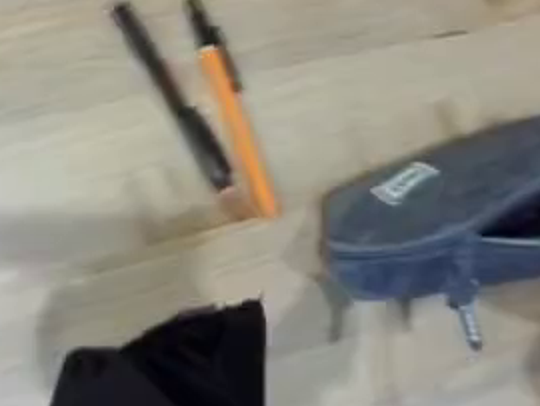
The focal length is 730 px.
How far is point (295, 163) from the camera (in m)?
0.476
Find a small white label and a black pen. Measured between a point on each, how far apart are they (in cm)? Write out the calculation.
Small white label: pixel (391, 191), depth ~ 44.4 cm
Black pen: pixel (201, 139), depth ~ 45.3 cm
Offset in the image plane ~ 12.1 cm
Depth offset = 45.3 - 44.4 = 0.9 cm
Distance = sqrt(offset in the image plane**2 + depth offset**2) = sqrt(12.1**2 + 0.9**2) = 12.1 cm
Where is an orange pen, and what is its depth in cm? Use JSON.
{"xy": [215, 55], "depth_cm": 45.6}
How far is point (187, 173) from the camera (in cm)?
45.6
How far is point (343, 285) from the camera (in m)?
0.479
